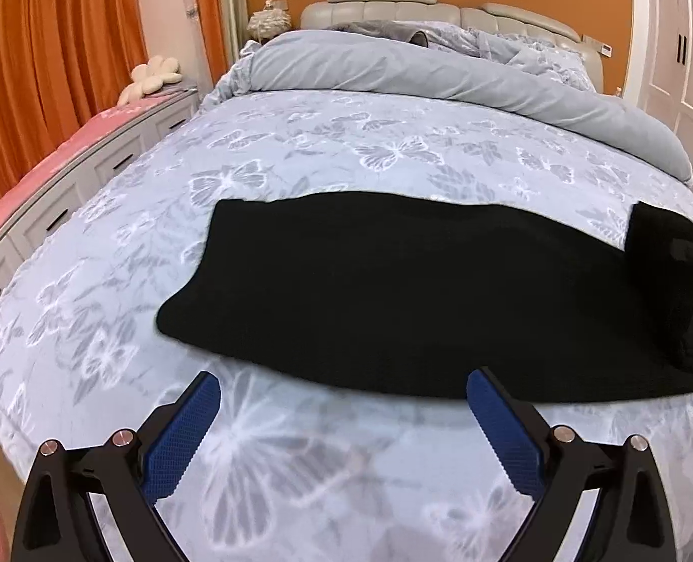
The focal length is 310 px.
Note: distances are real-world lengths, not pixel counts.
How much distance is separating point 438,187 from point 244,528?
1.384 ft

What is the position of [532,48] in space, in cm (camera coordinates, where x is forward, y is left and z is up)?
(85.4, -80.0, 99.1)

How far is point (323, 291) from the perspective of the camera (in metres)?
0.25

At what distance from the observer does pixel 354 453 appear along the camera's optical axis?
0.575ft

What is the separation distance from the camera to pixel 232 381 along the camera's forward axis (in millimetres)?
212

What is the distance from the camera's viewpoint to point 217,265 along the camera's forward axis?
26.4 cm

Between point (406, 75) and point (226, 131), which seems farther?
point (406, 75)

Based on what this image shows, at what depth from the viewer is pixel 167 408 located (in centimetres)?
7.8

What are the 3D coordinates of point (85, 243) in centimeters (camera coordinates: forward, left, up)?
(34.7, 40.0, 5.9)

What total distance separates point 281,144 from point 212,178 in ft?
0.49

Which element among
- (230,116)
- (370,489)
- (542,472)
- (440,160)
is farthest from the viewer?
(230,116)

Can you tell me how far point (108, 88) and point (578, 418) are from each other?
2.57 m

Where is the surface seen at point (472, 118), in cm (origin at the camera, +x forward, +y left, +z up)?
(64.4, -31.2, 40.2)

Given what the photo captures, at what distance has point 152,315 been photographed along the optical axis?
25.4cm

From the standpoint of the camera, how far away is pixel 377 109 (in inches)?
26.55

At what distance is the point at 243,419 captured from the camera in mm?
191

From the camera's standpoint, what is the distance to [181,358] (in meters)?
0.22

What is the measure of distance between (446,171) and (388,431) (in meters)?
0.38

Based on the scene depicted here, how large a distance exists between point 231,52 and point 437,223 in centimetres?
197.8

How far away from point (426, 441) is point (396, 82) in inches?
36.78

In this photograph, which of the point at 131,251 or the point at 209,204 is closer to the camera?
the point at 131,251

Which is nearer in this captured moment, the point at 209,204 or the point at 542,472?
the point at 542,472

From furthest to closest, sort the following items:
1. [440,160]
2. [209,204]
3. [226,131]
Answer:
[226,131] → [440,160] → [209,204]
